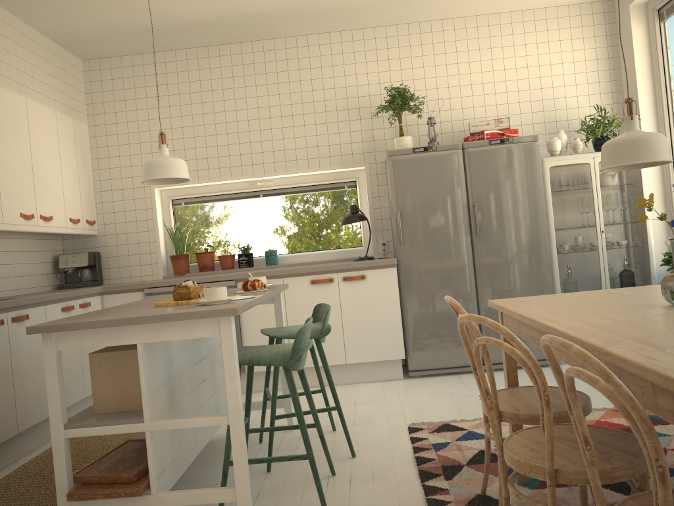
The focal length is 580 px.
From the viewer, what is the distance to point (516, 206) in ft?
14.5

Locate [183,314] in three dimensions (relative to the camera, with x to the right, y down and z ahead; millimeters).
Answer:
(-558, 240, 2128)

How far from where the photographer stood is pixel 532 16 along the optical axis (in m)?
4.92

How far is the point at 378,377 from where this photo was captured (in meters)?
4.48

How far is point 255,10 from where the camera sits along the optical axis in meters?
4.41

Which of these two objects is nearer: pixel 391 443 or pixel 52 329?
pixel 52 329

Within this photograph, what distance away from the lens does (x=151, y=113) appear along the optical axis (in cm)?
507

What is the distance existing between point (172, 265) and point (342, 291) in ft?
5.30

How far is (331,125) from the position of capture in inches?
197

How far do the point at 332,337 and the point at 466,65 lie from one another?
254 centimetres

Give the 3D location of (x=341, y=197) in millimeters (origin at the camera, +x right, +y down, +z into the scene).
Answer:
(38, -455, 5171)

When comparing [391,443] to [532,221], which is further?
[532,221]

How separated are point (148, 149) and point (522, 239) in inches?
127

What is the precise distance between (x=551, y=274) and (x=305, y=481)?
8.62 ft

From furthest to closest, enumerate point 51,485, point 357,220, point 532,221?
point 357,220
point 532,221
point 51,485

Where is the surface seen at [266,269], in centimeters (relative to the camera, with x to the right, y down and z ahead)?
(-61, 18, 502)

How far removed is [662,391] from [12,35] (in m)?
4.49

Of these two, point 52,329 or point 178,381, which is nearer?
point 52,329

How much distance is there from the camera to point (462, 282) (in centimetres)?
443

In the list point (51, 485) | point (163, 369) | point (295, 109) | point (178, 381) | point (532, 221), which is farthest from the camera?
point (295, 109)

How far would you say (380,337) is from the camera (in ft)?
14.5

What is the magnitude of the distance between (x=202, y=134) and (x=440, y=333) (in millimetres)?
2612

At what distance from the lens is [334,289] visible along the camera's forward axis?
4438 millimetres
